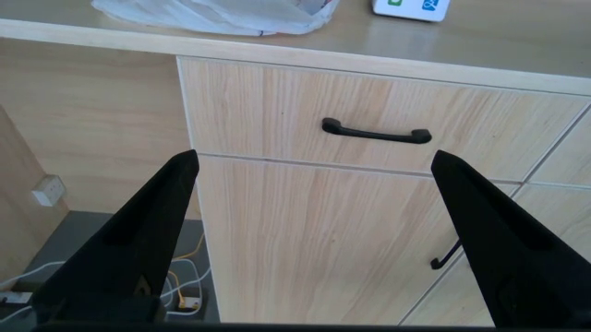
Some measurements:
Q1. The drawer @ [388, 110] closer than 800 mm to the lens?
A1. Yes.

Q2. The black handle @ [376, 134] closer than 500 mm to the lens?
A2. Yes.

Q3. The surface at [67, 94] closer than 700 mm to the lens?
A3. No.

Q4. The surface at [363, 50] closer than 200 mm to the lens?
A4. No.

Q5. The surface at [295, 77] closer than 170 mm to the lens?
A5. No.

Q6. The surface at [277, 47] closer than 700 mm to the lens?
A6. Yes.

